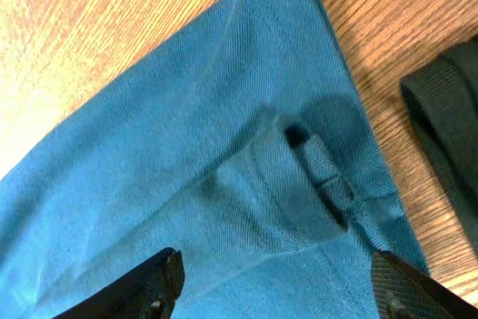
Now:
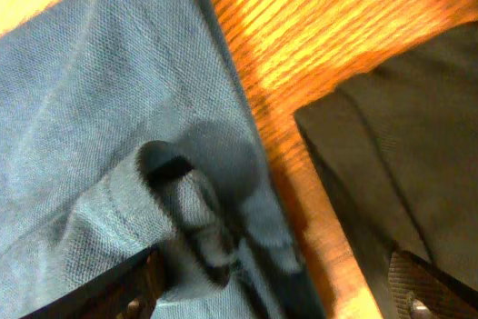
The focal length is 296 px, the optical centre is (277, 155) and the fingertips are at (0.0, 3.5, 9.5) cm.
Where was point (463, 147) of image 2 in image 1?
out of view
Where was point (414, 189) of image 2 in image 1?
out of view
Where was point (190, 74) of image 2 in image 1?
[307, 58]
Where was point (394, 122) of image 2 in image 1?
out of view
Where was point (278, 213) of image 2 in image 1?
[383, 166]
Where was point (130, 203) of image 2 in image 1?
[270, 162]
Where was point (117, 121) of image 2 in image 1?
[245, 101]
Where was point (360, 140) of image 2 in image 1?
[460, 98]
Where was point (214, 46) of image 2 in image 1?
[328, 33]
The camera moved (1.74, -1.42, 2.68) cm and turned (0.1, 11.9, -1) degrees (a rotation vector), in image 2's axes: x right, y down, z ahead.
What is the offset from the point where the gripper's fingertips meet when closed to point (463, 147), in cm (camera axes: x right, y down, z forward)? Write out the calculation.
In image 1: out of view, so can't triangulate
Depth ≈ 9.2 cm
Right of the camera = (x - centre x) · depth / focal length = (463 - 277) · 9.2 / 296 = 5.8 cm
Down from the camera = (y - centre y) · depth / focal length = (147 - 155) · 9.2 / 296 = -0.2 cm
Offset = (right, down, depth) - fingertips = (5.8, -0.2, 9.2) - (0.0, 3.5, 9.5) = (5.8, -3.7, -0.3) cm
Would the fingertips close on that exact spot? no
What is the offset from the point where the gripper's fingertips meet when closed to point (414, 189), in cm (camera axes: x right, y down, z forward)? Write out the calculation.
In image 1: out of view, so can't triangulate
Depth ≈ 9.5 cm
Right of the camera = (x - centre x) · depth / focal length = (414 - 277) · 9.5 / 296 = 4.4 cm
Down from the camera = (y - centre y) · depth / focal length = (189 - 155) · 9.5 / 296 = 1.1 cm
Offset = (right, down, depth) - fingertips = (4.4, 1.1, 9.5) - (0.0, 3.5, 9.5) = (4.4, -2.4, 0.0) cm
Would the fingertips close on that exact spot? no
